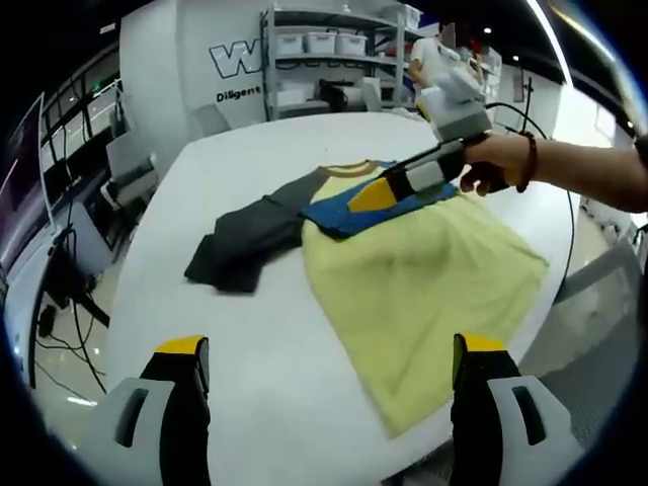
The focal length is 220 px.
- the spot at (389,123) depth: 86.5 centimeters.
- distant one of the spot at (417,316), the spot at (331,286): The spot at (331,286).
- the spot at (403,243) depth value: 26.9 centimeters.
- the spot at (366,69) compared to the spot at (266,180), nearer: The spot at (266,180).
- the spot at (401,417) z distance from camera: 12.4 centimeters.
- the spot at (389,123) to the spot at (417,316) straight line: 94.3 centimeters.
